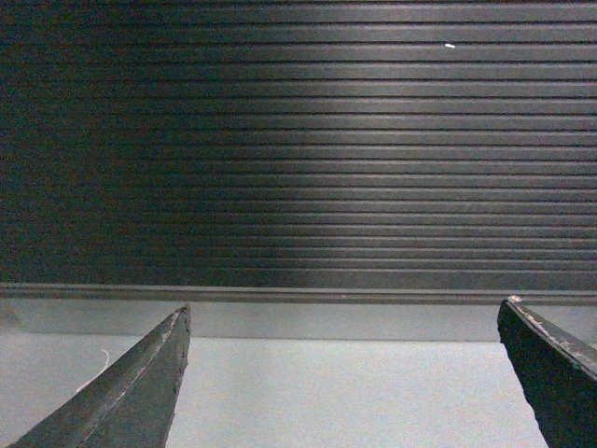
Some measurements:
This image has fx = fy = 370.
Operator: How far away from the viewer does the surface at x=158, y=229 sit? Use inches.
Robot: 24.7 inches.
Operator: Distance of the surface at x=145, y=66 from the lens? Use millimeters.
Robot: 503 millimeters.
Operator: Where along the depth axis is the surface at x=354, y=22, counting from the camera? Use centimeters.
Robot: 46.9 centimeters.
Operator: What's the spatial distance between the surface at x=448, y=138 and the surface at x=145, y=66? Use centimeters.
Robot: 42.9 centimeters.
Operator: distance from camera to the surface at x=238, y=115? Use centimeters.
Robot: 53.3 centimeters.
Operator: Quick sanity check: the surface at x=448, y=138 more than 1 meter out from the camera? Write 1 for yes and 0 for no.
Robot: 0
